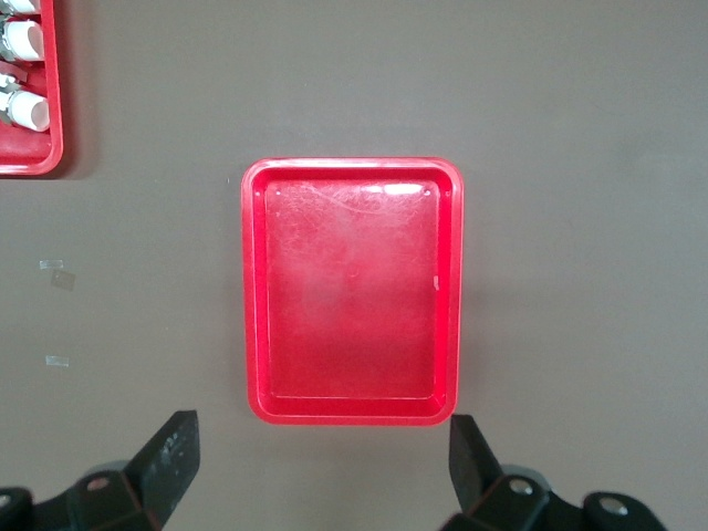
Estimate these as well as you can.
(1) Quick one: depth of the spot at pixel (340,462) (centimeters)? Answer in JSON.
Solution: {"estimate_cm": 58.3}
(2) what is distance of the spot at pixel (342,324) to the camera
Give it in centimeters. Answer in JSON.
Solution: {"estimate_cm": 55.7}
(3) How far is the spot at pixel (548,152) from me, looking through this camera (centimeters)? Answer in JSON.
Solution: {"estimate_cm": 52.5}
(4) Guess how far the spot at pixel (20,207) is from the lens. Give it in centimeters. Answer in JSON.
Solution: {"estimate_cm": 55.0}
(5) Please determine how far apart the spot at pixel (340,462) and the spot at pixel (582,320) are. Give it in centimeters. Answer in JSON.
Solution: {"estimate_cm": 37.3}
